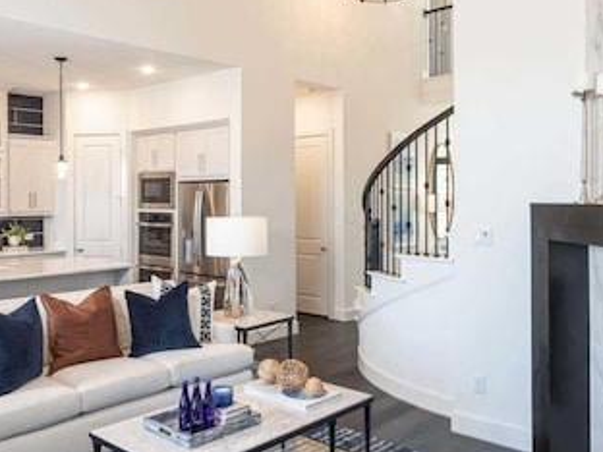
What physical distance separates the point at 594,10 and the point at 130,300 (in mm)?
3368

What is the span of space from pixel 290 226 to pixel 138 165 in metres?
2.12

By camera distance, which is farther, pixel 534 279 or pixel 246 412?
pixel 534 279

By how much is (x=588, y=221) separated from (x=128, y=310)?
2.95m

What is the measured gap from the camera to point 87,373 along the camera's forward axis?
3.83 meters

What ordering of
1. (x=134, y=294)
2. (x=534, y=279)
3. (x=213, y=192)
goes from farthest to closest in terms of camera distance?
(x=213, y=192) > (x=134, y=294) > (x=534, y=279)

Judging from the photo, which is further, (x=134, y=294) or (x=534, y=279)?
(x=134, y=294)

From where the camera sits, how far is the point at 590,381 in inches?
144

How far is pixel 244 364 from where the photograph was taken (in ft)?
15.7

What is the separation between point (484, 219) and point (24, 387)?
9.94 ft

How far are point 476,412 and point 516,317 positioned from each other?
2.40 ft

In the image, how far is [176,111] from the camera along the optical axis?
744cm

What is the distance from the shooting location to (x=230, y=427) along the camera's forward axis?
2.98m

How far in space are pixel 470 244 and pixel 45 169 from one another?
19.8 feet

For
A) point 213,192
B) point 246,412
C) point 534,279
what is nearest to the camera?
point 246,412

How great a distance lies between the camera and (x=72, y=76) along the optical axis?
7.09 m

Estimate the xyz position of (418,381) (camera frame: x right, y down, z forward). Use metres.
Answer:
(0.92, 1.24, 5.06)

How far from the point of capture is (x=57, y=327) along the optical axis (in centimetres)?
400

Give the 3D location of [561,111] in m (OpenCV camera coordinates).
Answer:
(1.50, -0.65, 3.97)

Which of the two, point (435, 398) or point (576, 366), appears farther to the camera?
point (435, 398)

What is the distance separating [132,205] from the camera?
796 cm

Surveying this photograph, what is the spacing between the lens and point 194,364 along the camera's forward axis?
4330mm

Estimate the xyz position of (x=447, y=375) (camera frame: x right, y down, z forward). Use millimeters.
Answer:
(1094, 1146, 4858)
